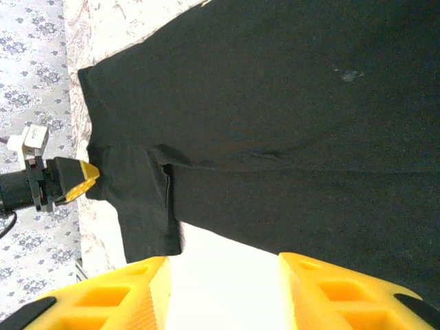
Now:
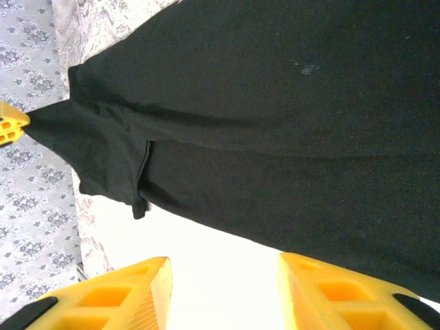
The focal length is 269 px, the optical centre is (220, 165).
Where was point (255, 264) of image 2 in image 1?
[274, 277]
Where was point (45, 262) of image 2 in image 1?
[44, 257]
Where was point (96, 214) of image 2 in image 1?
[99, 211]
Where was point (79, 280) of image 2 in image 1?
[77, 276]
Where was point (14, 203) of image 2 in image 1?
hidden
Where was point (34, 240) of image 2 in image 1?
[33, 234]
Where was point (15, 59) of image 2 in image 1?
[22, 50]
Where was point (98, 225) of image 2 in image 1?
[100, 222]
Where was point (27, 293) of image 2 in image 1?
[25, 288]
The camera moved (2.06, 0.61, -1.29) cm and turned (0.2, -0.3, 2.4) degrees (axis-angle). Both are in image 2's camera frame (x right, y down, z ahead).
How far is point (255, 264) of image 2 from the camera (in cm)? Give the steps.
Same point in image 1: (274, 277)
Lens distortion: small
Without the rotation = (274, 277) rotated by (-0.2, 0.3, -2.4) degrees = (280, 276)
Parallax in x = 280 − 255 = 25 px
Pixels from centre = 280 − 220 = 60 px
Depth = (focal length × move right − pixels from centre × move ahead) ÷ parallax = (269 × 2.06 − 60 × (-1.29)) ÷ 25 = (554.14 − (-77.4)) ÷ 25 = 631.54 ÷ 25 = 25.3 cm
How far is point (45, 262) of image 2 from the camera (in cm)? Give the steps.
Same point in image 1: (44, 257)
Lens distortion: small
Without the rotation = (44, 257) rotated by (-0.2, 0.3, -2.4) degrees = (50, 265)
Parallax in x = 50 − 45 = 5 px, too small to triangulate
Depth by eye ≈ 68.1 cm
